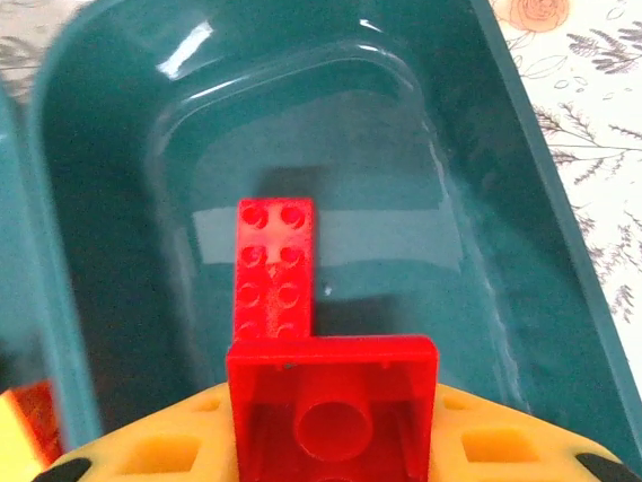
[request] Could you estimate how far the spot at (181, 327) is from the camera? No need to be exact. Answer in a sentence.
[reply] The camera is 20 centimeters from the spot at (181, 327).
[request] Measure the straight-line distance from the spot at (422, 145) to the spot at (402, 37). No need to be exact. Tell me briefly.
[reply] Somewhere around 5 centimeters.
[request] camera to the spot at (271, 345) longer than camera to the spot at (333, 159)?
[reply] No.
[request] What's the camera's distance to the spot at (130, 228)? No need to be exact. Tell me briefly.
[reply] Roughly 18 centimeters from the viewpoint.
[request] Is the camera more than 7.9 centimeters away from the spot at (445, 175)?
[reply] Yes.
